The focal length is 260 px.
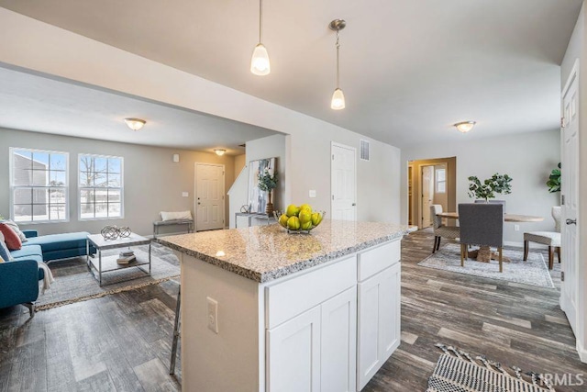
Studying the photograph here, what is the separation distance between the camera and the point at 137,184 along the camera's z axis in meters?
6.47

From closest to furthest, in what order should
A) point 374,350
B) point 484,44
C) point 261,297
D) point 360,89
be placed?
1. point 261,297
2. point 374,350
3. point 484,44
4. point 360,89

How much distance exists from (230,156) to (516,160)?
7363 millimetres

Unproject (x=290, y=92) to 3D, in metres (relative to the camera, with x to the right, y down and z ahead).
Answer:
(-0.04, -1.30, 3.26)

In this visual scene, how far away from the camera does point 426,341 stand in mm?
2012

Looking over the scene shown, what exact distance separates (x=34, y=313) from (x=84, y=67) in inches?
90.3

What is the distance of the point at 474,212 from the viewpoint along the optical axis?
376 centimetres

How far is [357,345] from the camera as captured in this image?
142cm

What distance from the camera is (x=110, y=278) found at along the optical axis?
346cm

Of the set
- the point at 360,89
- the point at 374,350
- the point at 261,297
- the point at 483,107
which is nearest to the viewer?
the point at 261,297

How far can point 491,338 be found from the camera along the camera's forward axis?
81.0 inches

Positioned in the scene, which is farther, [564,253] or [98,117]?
[98,117]

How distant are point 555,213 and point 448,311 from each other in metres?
3.39

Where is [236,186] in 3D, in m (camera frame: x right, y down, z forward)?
(-1.31, -0.21, 5.94)

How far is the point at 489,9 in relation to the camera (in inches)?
72.1

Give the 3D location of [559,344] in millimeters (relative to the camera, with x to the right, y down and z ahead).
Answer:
(1997, 1118, 1954)

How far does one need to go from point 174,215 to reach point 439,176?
8.55 meters

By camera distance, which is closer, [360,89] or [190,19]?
[190,19]

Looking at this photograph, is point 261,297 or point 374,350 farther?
point 374,350

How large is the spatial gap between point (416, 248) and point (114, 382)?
16.7ft

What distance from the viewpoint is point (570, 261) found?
7.13ft

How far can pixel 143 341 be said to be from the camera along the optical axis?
2.02 meters

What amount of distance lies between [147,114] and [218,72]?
199cm
